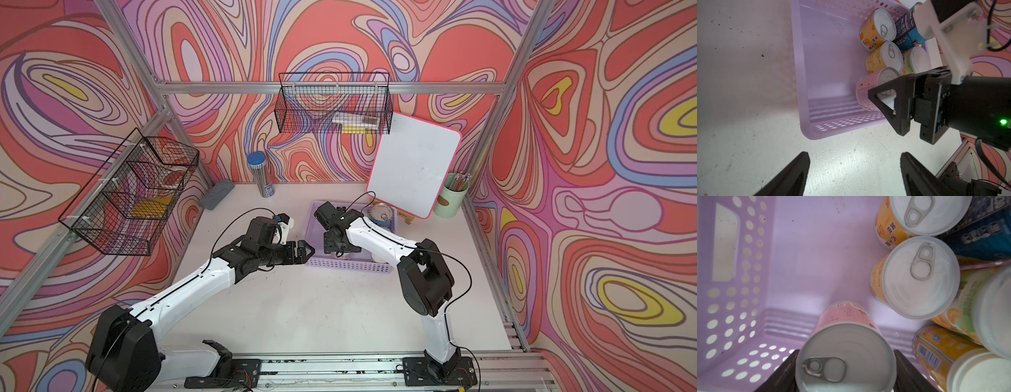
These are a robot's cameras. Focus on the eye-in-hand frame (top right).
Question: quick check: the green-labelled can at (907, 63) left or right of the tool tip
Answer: right

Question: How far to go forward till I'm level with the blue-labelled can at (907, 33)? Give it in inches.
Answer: 9.4 inches

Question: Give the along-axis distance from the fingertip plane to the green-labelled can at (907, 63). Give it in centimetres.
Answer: 21.6 centimetres

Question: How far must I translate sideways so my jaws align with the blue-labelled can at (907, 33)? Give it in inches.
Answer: 5.0 inches to the right

